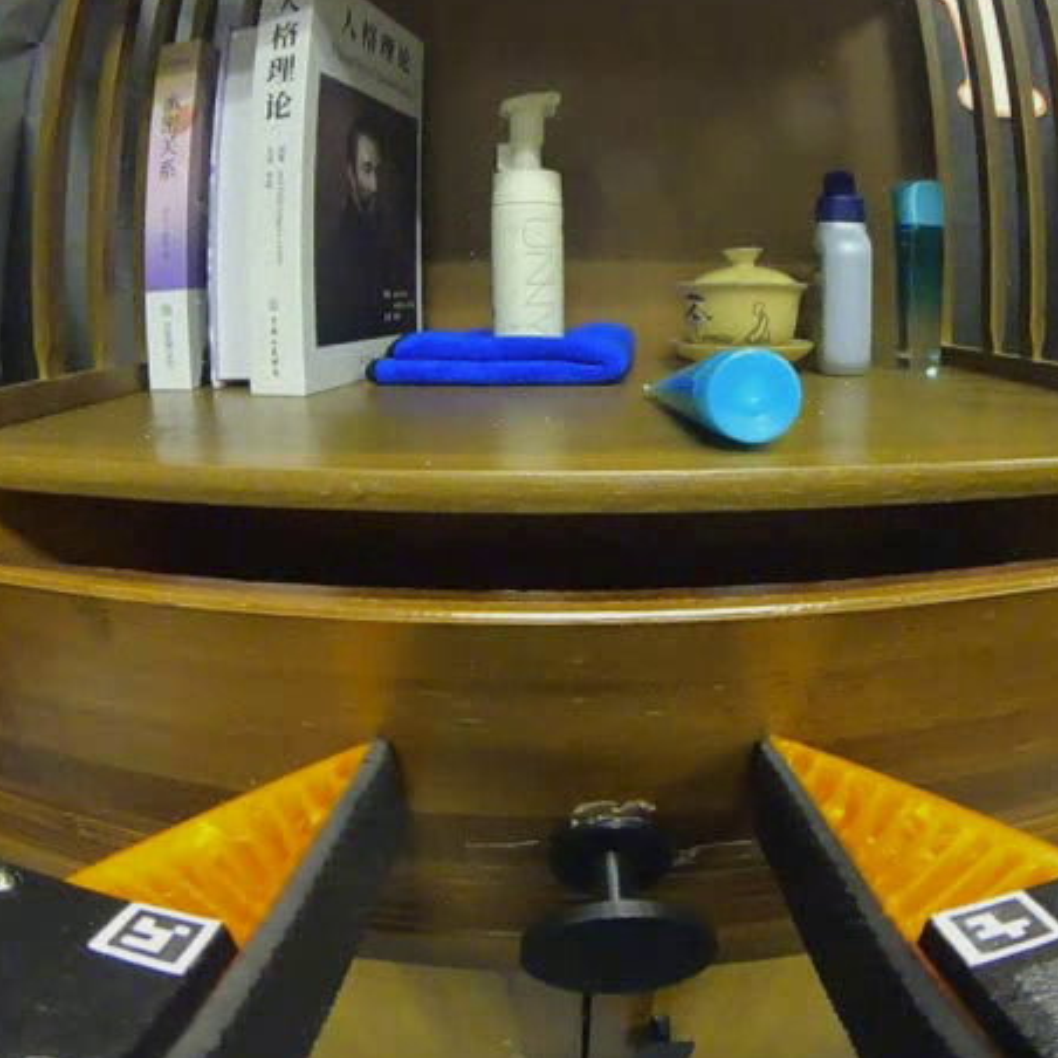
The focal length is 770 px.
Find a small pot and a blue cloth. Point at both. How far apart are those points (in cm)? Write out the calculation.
Small pot: pixel (738, 300), depth ~ 42.6 cm
Blue cloth: pixel (436, 359), depth ~ 41.0 cm
Difference in the image plane ~ 17.4 cm
Depth difference = 42.6 - 41.0 = 1.6 cm
Total distance = sqrt(difference in the image plane**2 + depth difference**2) = sqrt(17.4**2 + 1.6**2) = 17.5 cm
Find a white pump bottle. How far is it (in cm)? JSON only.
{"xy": [530, 195], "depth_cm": 43.6}
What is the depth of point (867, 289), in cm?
42.7
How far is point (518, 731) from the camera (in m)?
0.14
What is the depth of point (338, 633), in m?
0.13
